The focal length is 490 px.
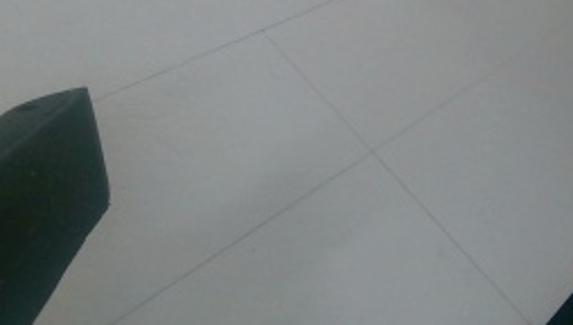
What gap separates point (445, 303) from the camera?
206mm

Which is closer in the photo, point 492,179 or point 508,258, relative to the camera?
point 508,258

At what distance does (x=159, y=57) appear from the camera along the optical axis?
0.249 metres

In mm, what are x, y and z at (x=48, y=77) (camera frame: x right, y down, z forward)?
(-110, -40, 233)

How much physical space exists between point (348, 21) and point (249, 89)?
3.16 inches

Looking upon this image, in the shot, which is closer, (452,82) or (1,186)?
(1,186)

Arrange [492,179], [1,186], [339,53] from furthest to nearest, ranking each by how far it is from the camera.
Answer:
[339,53] > [492,179] > [1,186]

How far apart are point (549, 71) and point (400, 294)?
0.597 ft

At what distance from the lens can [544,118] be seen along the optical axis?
270mm

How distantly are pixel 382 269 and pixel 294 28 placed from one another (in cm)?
14.3

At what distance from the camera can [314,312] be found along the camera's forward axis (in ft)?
0.645

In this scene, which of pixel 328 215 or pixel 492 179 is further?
pixel 492 179

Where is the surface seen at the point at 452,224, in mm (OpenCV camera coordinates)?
(78, 29, 226)

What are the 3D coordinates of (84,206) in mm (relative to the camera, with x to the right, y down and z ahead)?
(-32, 7, 81)

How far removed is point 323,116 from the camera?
0.809 feet

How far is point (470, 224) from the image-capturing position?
228 millimetres

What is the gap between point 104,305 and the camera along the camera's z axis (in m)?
0.186

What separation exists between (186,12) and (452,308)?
0.658 feet

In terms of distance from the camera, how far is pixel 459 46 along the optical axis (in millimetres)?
289

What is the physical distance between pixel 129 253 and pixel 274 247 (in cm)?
5.7

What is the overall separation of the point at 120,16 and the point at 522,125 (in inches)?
8.85

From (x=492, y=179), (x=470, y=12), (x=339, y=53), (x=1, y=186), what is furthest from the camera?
(x=470, y=12)

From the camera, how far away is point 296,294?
0.652 ft
